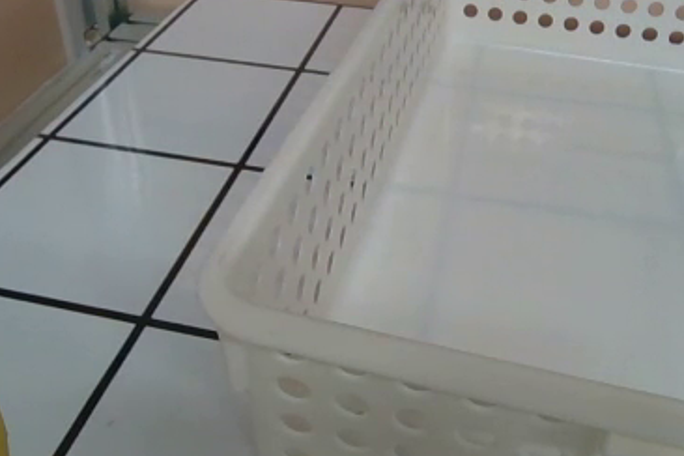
### Along the line the hand is pointing, how far ahead of the fingertips does the white basket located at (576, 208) lie? Tell me briefly.
209 millimeters in the pointing direction.

### Does the end effector need a leftward or rightward shift to align with the white basket? Tell me briefly.
The answer is right.

